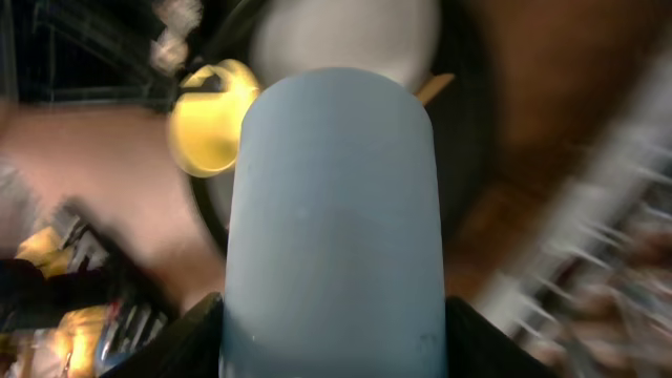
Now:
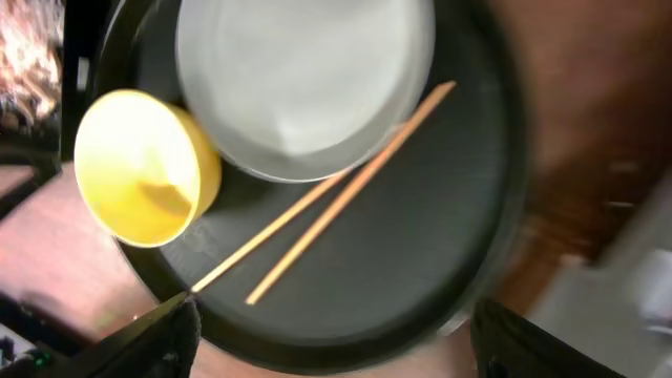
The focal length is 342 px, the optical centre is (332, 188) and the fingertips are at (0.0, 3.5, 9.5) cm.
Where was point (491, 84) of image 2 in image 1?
[474, 80]
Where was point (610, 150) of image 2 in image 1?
[564, 135]
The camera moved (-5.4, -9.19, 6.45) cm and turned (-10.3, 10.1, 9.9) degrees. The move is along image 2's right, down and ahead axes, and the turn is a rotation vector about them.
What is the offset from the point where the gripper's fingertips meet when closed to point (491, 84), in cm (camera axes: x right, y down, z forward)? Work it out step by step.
Same point in image 1: (474, 80)
Lens distortion: small
Without the rotation = (474, 80) rotated by (10.3, -10.1, -9.9) degrees = (390, -3)
Shift in x = 390 − 491 = -101 px
Pixels from centre = 390 − 332 = 58 px
Depth = (focal length × move right − pixels from centre × move ahead) ÷ shift = (342 × (-5.4) − 58 × 6.45) ÷ (-101) = (-1846.8 − 374.1) ÷ (-101) = -2220.9 ÷ (-101) = 22.0 cm
Right of the camera = (x − centre x) × depth ÷ focal length = (491 − 332) × 22.0 ÷ 342 = 10.2 cm
Down from the camera = (y − centre y) × depth ÷ focal length = (84 − 188) × 22.0 ÷ 342 = -6.7 cm
Offset = (right, down, depth) − fingertips = (10.2, -6.7, 22.0) − (0.0, 3.5, 9.5) = (10.2, -10.2, 12.5) cm
Would closing now pinch that exact spot? no
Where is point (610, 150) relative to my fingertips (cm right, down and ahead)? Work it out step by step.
Same point in image 1: (564, 135)
Lens distortion: small
Without the rotation = (564, 135) rotated by (10.3, -10.1, -9.9) degrees = (477, 45)
Shift in x = 477 − 610 = -133 px
Pixels from centre = 477 − 332 = 145 px
Depth = (focal length × move right − pixels from centre × move ahead) ÷ shift = (342 × (-5.4) − 145 × 6.45) ÷ (-133) = (-1846.8 − 935.25) ÷ (-133) = -2782.05 ÷ (-133) = 20.9 cm
Right of the camera ≈ 17.2 cm
Down from the camera ≈ -2.3 cm
Offset = (right, down, depth) − fingertips = (17.2, -2.3, 20.9) − (0.0, 3.5, 9.5) = (17.2, -5.8, 11.4) cm
Would closing now pinch that exact spot? no
